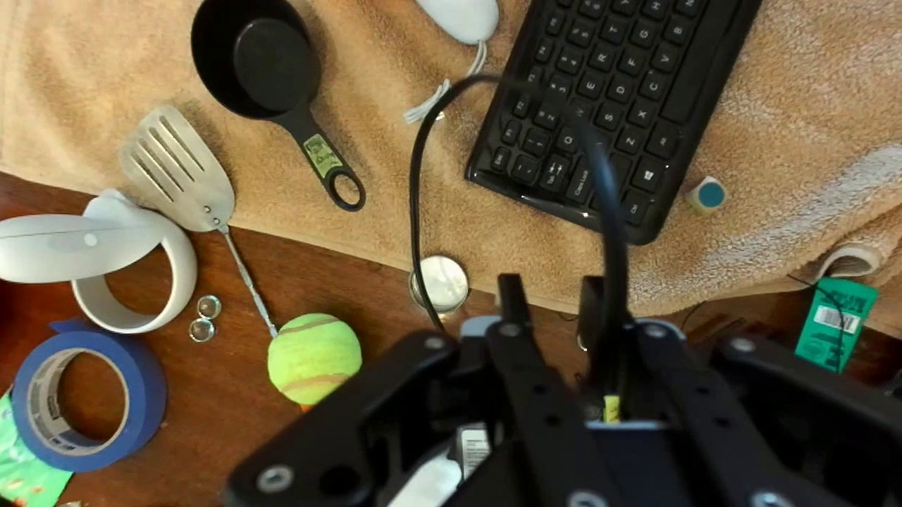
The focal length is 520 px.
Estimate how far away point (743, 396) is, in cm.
11.6
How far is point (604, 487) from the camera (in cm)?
7.1
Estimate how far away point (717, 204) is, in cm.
33.5
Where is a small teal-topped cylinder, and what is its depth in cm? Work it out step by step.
Location: (709, 194)
Opposite edges: (696, 207), (720, 183)
Apparent span = √((720 − 696)² + (207 − 183)²) = 34 px
Physical span ≈ 2.1 cm
Distance from the camera = focal length × physical span / apparent span = 520 × 2.1 / 34 = 32.1 cm
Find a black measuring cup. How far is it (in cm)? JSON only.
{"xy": [274, 60], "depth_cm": 38.1}
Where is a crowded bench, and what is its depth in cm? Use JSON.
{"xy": [218, 401], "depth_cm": 41.4}
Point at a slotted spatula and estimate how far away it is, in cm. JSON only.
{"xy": [176, 169], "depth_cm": 38.2}
